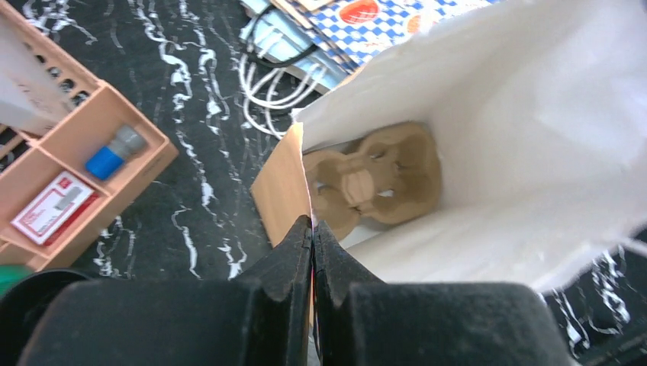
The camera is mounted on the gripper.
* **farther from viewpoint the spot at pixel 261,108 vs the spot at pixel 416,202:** The spot at pixel 261,108
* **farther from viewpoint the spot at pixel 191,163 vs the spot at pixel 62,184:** The spot at pixel 191,163
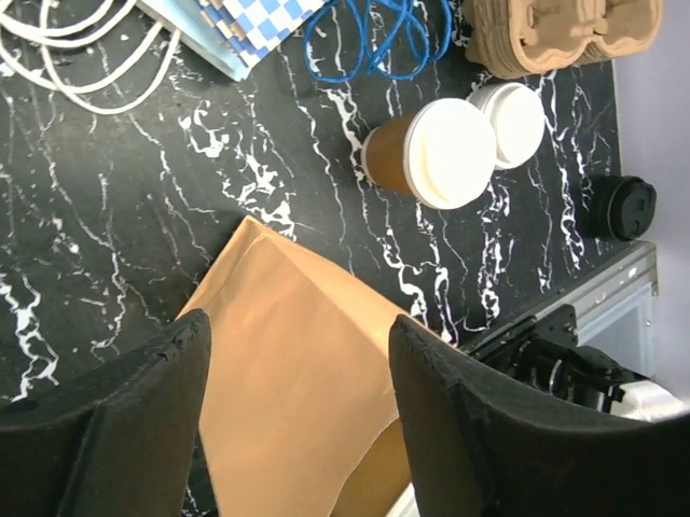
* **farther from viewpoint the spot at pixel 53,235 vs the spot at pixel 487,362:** The spot at pixel 487,362
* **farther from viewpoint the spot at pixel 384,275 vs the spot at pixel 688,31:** The spot at pixel 688,31
